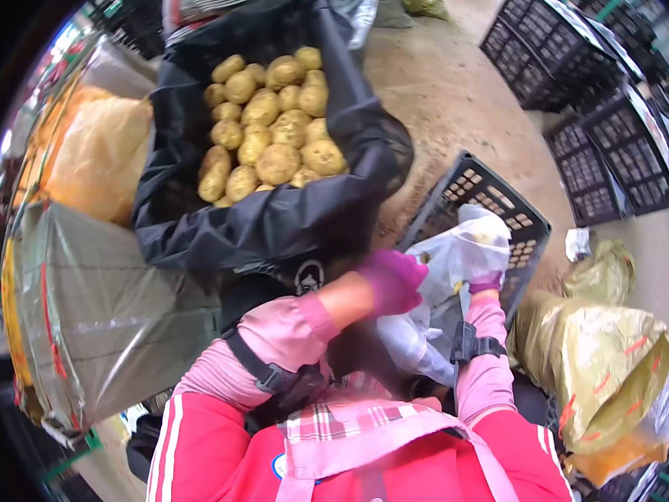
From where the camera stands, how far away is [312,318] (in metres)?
0.264

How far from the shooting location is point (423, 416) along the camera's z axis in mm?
220

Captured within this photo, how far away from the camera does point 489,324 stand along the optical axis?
1.234 ft

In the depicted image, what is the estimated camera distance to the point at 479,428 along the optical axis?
0.223m

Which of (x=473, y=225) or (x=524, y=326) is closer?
(x=473, y=225)

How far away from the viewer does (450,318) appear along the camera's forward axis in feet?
2.417

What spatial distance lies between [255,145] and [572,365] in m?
0.820

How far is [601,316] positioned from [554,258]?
51.2cm

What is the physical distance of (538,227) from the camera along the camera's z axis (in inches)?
20.60

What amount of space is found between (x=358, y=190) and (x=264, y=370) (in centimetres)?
21.4

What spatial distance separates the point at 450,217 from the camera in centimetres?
78.7

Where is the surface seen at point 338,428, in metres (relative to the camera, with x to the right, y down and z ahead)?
(-0.002, 0.194, 0.234)

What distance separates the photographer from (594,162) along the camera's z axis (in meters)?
0.564

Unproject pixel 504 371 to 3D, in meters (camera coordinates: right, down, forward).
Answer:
(0.265, 0.189, 0.308)

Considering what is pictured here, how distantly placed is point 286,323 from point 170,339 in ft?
0.862

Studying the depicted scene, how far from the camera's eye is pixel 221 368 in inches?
9.50

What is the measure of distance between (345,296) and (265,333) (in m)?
0.095

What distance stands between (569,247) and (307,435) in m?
1.157

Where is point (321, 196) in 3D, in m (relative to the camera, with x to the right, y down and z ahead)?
(-0.014, -0.055, 0.259)
